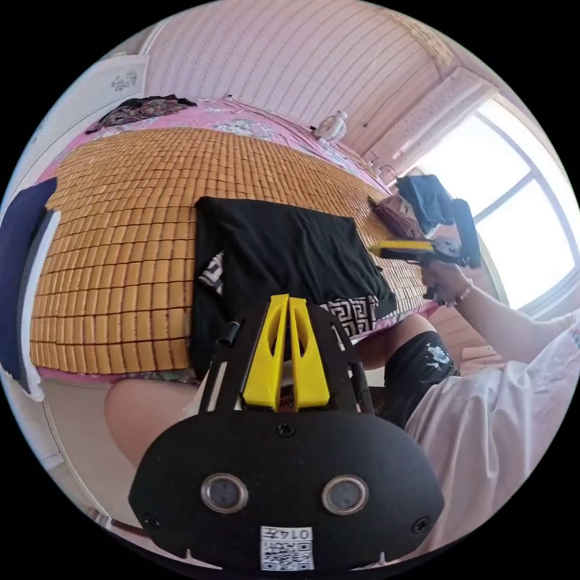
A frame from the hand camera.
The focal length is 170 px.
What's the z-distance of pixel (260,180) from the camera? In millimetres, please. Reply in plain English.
The depth of pixel (260,180) is 384 millimetres.
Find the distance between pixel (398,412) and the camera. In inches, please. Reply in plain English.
Pixel (398,412) appears at a camera distance of 9.6 inches.
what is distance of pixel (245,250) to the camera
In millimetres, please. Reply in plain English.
Along the camera's viewing axis, pixel (245,250) is 241 millimetres out.
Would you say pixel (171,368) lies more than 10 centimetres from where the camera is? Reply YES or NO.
YES
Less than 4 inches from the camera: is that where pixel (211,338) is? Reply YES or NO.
NO
